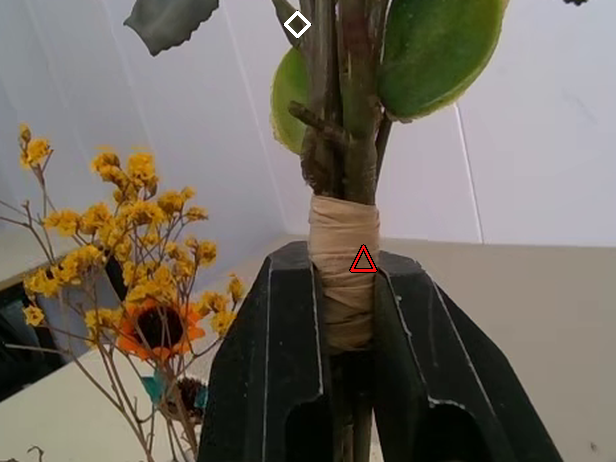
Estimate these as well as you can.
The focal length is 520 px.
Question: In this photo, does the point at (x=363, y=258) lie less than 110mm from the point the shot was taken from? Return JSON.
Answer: {"answer": true}

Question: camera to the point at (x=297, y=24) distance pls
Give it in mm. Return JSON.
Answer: {"answer_mm": 92}

